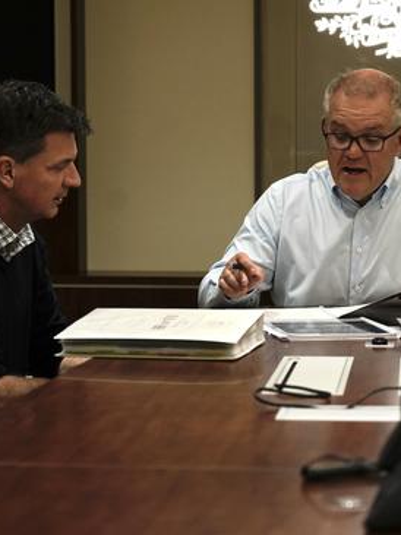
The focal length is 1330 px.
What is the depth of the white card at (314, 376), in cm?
221.3
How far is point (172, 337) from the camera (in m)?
2.44
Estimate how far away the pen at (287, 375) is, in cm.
212.3
